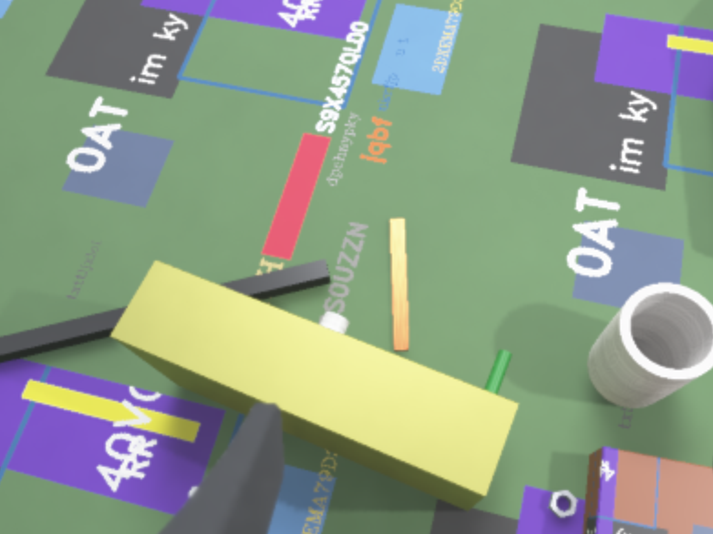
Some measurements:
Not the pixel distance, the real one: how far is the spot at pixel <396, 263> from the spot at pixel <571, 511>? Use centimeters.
17.7

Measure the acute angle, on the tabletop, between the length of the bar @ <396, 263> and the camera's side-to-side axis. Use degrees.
90

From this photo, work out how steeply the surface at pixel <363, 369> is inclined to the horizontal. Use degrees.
0

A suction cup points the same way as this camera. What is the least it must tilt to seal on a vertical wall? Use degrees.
65

